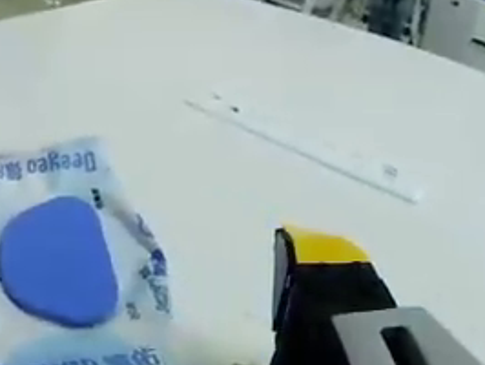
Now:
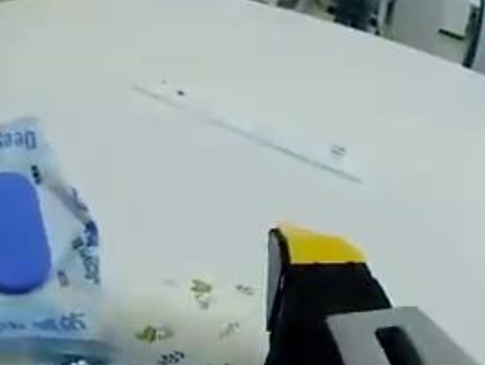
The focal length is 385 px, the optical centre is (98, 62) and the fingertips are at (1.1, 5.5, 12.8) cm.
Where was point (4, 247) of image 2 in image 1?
[68, 277]
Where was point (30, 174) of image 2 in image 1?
[90, 198]
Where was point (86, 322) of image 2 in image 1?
[160, 356]
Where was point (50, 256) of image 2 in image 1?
[116, 286]
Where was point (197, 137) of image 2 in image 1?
[255, 157]
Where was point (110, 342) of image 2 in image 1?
out of view
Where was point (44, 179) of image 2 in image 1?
[106, 204]
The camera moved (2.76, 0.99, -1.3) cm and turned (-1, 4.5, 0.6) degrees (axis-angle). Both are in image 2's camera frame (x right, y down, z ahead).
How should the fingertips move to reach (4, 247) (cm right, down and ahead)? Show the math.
Same point in image 1: (68, 277)
Lens distortion: too large to triangulate
Estimated depth: about 22.6 cm
Right of the camera: about -6.2 cm
Down from the camera: about 12.0 cm
From the fingertips = (right, down, depth) - fingertips = (-6.2, 12.0, 22.6) - (1.1, 5.5, 12.8) = (-7.3, 6.5, 9.8) cm
Is that point where the fingertips would close? no
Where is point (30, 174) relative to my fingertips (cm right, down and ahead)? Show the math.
Same point in image 1: (90, 198)
Lens distortion: too large to triangulate
Estimated depth: about 30.1 cm
Right of the camera: about -5.6 cm
Down from the camera: about 9.1 cm
From the fingertips = (right, down, depth) - fingertips = (-5.6, 9.1, 30.1) - (1.1, 5.5, 12.8) = (-6.7, 3.6, 17.3) cm
Is that point where the fingertips would close? no
